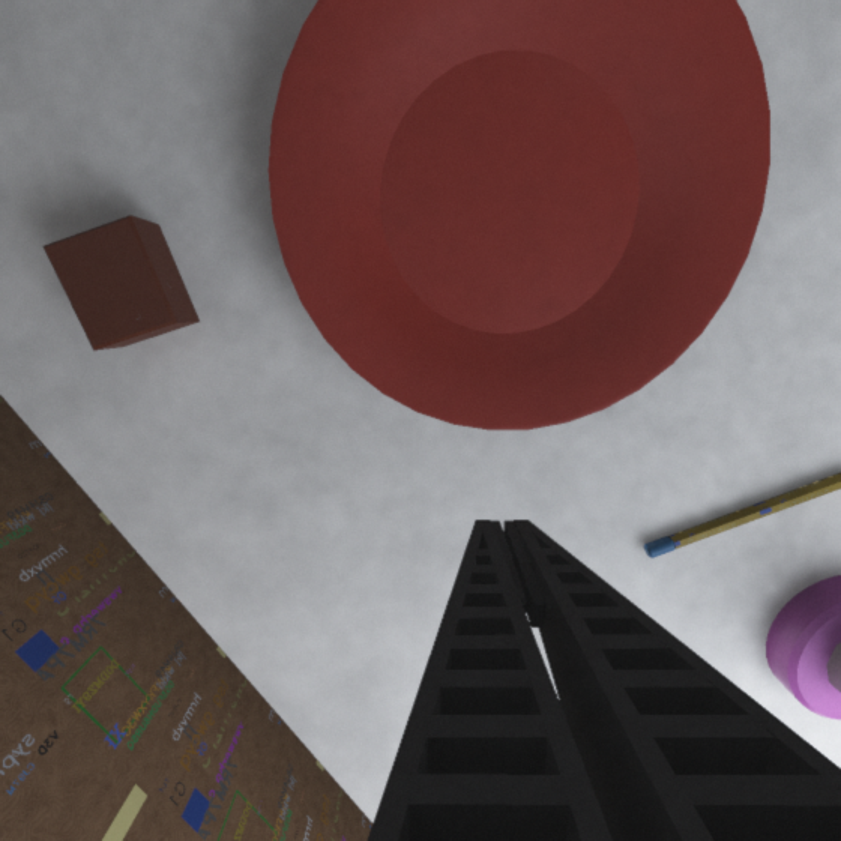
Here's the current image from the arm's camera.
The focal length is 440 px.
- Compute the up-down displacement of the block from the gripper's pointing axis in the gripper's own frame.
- I'd say 0.063 m up.
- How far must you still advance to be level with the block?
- It's 0.105 m.
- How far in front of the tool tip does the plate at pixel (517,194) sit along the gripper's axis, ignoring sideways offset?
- Looks like 0.129 m.
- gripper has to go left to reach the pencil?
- No
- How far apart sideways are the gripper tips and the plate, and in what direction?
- 0.024 m to the right.
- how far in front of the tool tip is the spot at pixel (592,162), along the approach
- I'd say 0.130 m.
